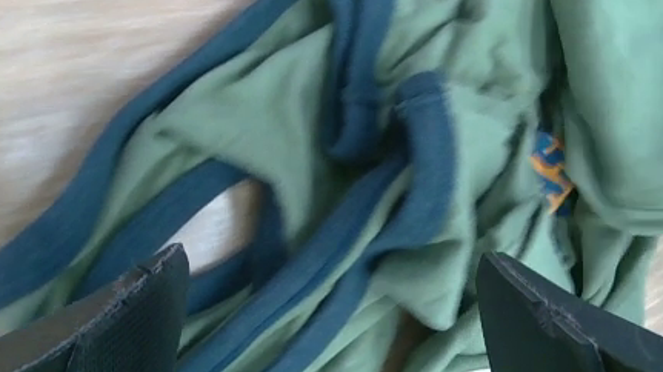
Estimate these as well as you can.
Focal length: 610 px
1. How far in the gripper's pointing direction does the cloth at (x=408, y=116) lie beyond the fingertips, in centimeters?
7.5
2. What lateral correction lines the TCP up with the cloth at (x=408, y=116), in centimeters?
right by 2.5
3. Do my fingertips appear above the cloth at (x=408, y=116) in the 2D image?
no
